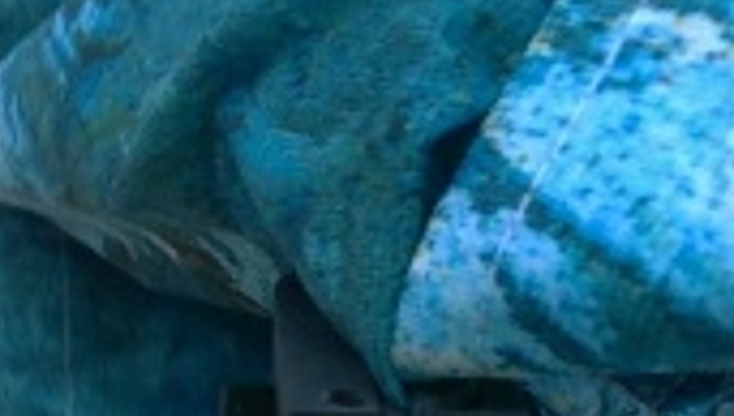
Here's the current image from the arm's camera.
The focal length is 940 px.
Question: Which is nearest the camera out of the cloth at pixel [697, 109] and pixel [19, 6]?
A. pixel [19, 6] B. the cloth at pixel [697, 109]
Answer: B

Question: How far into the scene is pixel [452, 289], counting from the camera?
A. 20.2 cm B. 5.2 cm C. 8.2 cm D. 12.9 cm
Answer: C

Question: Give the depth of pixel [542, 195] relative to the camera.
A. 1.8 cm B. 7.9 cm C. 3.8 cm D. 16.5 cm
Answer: B

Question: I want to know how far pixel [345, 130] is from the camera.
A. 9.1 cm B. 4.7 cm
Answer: A

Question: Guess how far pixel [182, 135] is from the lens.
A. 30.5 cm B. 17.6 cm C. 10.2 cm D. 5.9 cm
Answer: C

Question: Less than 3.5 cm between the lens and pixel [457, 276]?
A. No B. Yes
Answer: A

